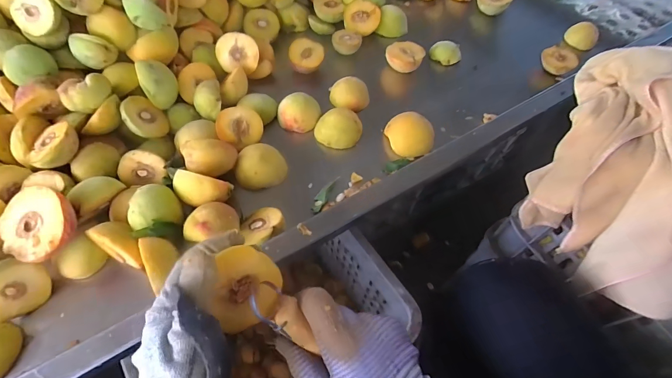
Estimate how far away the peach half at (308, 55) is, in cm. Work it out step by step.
Endpoints: (288, 54), (324, 54)
Actual size ≈ 6.0 cm
Size in pixels = 324 - 288 = 36 px
Focal length ≈ 360 px
Depth = focal length · actual size / size in pixels = 360 · 6.0 / 36 = 60.0 cm
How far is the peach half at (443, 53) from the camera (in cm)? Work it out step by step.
Endpoints: (428, 53), (461, 53)
Actual size ≈ 5.6 cm
Size in pixels = 461 - 428 = 33 px
Depth = focal length · actual size / size in pixels = 360 · 5.6 / 33 = 61.1 cm
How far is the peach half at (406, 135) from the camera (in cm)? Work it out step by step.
Endpoints: (384, 134), (434, 134)
Actual size ≈ 7.1 cm
Size in pixels = 434 - 384 = 50 px
Depth = focal length · actual size / size in pixels = 360 · 7.1 / 50 = 51.1 cm
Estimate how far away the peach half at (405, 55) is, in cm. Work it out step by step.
Endpoints: (385, 54), (425, 54)
Actual size ≈ 6.7 cm
Size in pixels = 425 - 385 = 40 px
Depth = focal length · actual size / size in pixels = 360 · 6.7 / 40 = 60.3 cm
